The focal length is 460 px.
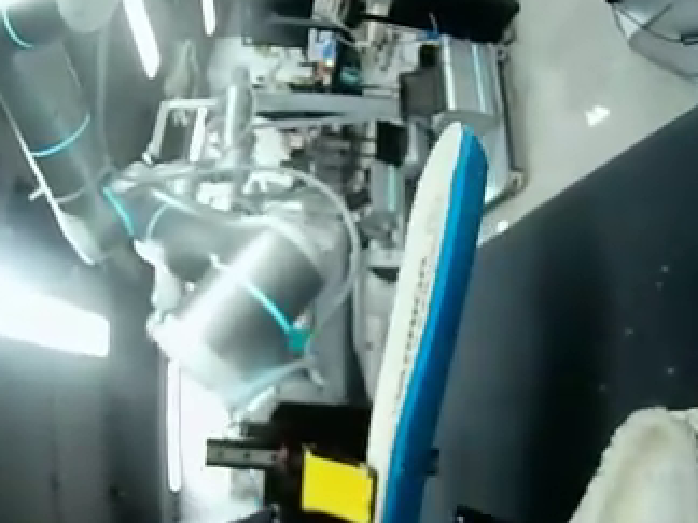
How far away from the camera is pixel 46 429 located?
3.366 metres

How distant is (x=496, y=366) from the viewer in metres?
0.340

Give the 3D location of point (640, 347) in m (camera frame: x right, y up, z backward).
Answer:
(0.140, -0.035, -0.184)

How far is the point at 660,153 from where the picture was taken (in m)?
0.179

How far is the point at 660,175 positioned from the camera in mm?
179

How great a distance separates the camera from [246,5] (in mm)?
1959

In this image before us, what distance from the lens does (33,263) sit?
3040mm

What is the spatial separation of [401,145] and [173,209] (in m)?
2.026

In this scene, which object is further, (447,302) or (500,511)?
(500,511)

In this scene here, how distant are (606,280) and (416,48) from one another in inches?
88.09

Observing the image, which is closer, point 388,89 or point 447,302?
point 447,302

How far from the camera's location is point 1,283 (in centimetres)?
188.0

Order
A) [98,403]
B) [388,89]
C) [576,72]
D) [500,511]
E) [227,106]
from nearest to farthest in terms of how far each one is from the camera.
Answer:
[500,511]
[576,72]
[227,106]
[388,89]
[98,403]

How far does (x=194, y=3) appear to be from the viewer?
512.8 cm

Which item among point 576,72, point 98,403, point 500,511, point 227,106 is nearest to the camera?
point 500,511

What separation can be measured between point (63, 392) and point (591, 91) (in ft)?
15.627

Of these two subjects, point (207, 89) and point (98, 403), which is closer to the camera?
point (98, 403)

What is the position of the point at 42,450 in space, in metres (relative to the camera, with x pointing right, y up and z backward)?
(-2.882, -1.553, -3.233)

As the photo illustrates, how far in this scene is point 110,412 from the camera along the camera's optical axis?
4.811 meters

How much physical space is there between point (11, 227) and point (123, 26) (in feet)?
7.779

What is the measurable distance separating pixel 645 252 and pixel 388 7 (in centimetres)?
205.9

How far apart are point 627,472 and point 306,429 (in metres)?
0.179

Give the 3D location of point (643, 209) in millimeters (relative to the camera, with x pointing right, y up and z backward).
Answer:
(143, 33, -192)
